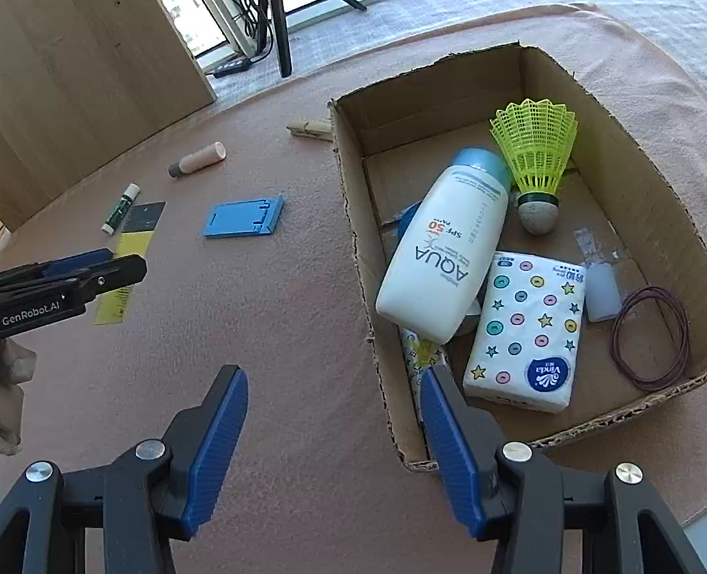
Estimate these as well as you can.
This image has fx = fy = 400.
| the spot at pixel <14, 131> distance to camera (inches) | 18 |
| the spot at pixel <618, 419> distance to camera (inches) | 5 |
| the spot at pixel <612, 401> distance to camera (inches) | 7 |
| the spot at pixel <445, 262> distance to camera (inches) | 7 |
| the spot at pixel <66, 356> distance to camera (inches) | 13 |
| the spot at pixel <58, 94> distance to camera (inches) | 17 |
